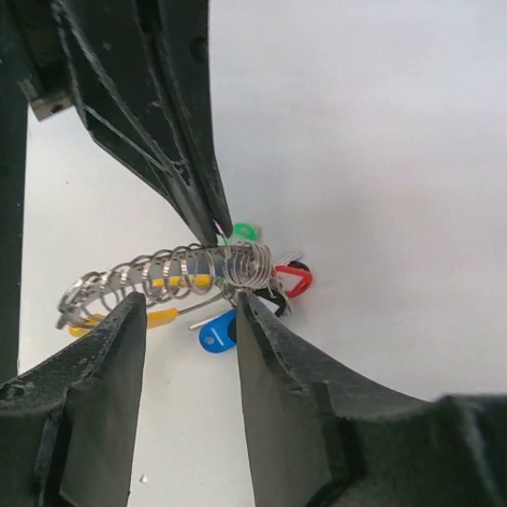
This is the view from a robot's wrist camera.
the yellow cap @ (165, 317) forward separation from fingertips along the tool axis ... 7.5 centimetres
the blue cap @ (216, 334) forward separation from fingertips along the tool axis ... 5.9 centimetres
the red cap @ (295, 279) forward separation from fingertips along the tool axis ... 10.6 centimetres
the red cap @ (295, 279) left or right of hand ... Right
